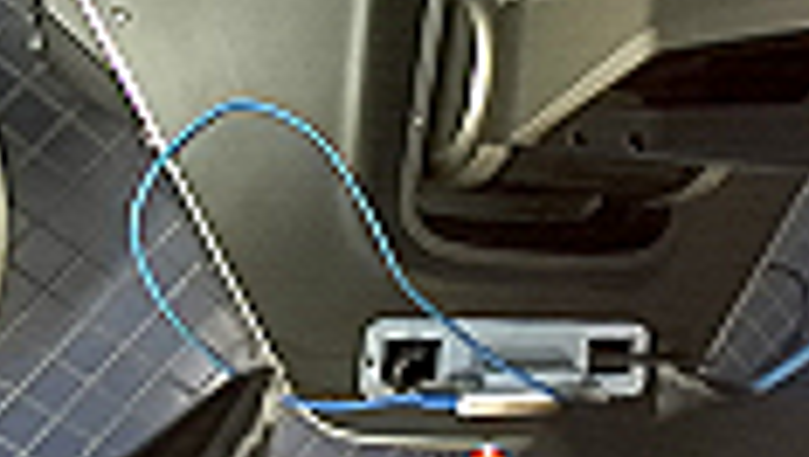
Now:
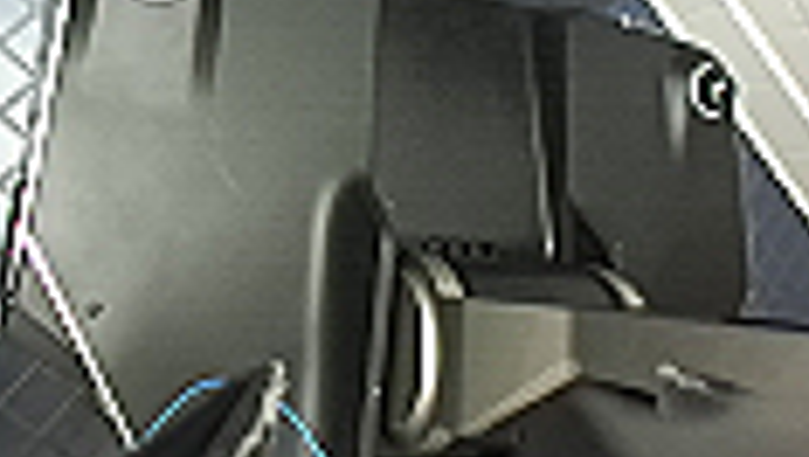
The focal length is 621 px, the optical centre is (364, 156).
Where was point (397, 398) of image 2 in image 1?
[443, 126]
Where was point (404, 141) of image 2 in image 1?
out of view
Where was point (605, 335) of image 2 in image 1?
out of view
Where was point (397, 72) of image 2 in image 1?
out of view
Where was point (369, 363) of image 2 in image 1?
[414, 91]
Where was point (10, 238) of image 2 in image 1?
out of view
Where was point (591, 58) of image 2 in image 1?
out of view
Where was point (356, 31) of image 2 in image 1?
out of view
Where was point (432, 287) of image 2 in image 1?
out of view
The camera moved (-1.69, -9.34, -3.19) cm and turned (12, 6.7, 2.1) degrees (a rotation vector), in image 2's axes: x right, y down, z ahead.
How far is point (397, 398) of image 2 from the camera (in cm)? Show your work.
Same point in image 1: (443, 126)
Lens distortion: small
Corrected for the turn = (443, 126) rotated by (-12, -6.7, -2.1) degrees = (371, 255)
Parallax in y = 255 - 398 = -143 px
Pixels from centre = 255 - 156 = 99 px
Depth = (focal length * move down - pixels from centre * move ahead) / parallax = (621 * (-9.34) - 99 * (-3.19)) / (-143) = (-5800.14 - (-315.81)) / (-143) = -5484.33 / (-143) = 38.4 cm
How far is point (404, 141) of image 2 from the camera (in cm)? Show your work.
Same point in image 1: out of view, so can't triangulate
Estimated depth ~ 51.1 cm
